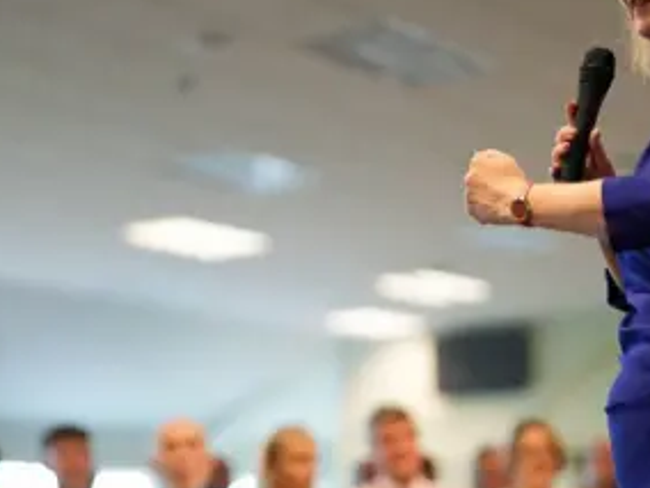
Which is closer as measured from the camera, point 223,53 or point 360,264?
point 223,53

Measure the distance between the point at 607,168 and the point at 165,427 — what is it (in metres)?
3.17

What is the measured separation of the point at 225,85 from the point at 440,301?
6.82m

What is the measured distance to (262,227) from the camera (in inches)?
443

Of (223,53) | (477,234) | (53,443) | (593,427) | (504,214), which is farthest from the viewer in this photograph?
(593,427)

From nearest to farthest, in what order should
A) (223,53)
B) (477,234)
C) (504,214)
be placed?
(504,214) < (223,53) < (477,234)

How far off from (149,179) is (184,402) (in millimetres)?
7247

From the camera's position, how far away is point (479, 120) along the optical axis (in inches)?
341

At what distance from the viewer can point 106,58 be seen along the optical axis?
750 centimetres

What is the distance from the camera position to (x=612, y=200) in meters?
1.47

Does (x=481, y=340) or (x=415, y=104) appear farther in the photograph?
(x=481, y=340)

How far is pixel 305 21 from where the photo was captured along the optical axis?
7.05m

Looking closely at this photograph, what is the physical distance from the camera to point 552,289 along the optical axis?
13941mm

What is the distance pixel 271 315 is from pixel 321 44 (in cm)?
778

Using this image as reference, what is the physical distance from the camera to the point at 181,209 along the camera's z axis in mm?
10667

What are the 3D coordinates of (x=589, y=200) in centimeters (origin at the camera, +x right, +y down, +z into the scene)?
(23, -4, 149)

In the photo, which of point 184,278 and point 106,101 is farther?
point 184,278

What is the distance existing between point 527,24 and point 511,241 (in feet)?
15.8

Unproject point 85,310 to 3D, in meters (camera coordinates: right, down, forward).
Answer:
(-1.99, 0.55, 14.11)

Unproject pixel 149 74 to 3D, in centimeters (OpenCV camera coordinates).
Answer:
(-80, -78, 776)

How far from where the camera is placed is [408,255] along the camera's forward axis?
12426 mm

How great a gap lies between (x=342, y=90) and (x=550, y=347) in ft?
25.7

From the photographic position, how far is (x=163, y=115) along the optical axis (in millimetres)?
8459
